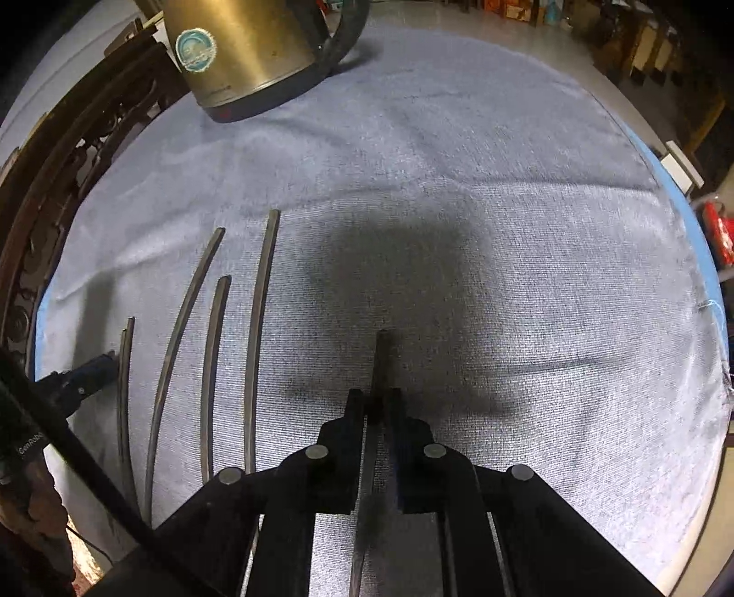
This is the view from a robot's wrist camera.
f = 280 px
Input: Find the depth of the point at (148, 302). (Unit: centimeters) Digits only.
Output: 16
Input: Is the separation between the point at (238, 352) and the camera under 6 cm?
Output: no
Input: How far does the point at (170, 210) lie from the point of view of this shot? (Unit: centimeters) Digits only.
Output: 18
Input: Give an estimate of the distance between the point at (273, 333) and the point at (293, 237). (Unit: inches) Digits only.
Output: 2
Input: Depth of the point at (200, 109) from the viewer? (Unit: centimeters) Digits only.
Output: 23
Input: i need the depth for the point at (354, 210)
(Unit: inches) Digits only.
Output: 6
